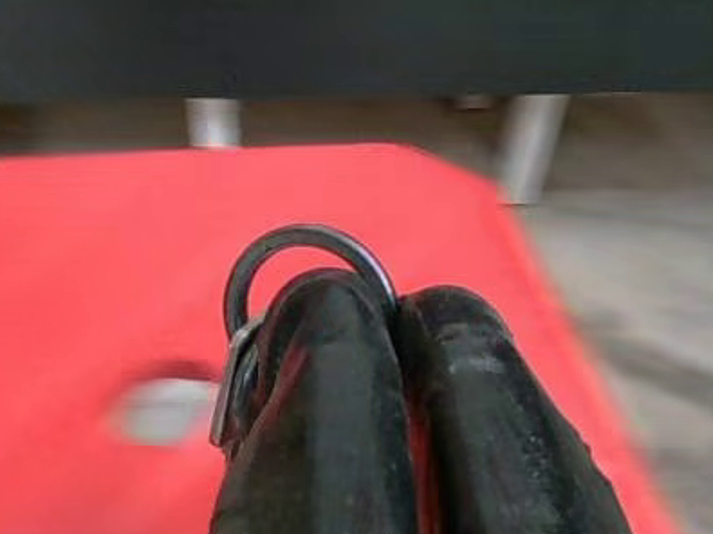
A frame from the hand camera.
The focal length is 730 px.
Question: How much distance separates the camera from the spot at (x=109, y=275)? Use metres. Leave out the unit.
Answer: 0.225

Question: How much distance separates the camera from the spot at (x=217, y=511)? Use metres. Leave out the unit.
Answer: 0.060

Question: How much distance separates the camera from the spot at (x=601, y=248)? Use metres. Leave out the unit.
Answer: 0.912

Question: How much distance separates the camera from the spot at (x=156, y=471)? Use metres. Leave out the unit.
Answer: 0.170

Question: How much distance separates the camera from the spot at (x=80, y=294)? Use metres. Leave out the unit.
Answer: 0.217

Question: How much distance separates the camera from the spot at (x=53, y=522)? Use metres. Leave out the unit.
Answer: 0.159

